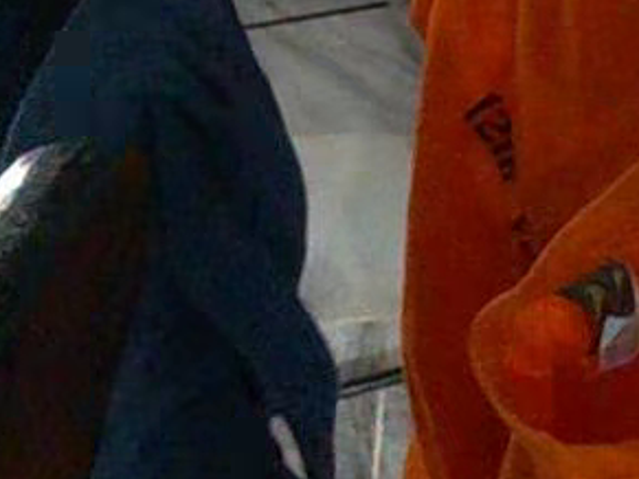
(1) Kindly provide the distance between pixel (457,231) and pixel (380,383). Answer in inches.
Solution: 22.0 in
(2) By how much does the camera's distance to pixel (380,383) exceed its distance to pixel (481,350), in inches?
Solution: 24.5 in
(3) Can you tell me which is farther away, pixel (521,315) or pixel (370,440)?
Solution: pixel (370,440)
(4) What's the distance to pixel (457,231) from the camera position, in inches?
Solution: 17.3 in
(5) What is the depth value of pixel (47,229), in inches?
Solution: 3.1 in
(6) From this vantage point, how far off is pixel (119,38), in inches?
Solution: 4.9 in
